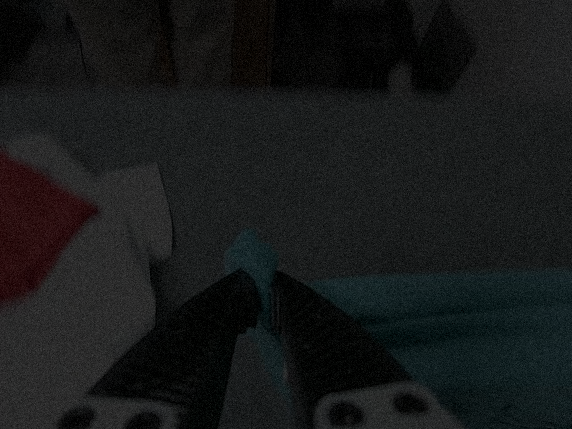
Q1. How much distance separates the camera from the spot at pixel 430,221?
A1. 17.0 in.

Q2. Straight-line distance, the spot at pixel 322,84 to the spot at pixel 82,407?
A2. 52.6 in.

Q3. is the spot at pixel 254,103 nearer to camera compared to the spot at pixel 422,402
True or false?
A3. False.

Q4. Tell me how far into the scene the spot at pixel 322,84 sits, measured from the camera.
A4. 52.0 in.

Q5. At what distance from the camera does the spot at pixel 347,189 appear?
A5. 18.0 in.

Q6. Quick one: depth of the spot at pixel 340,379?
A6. 3.3 in.

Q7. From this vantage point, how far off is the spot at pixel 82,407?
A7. 2.9 in.

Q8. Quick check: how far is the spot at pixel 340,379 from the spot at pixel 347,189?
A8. 15.1 in.

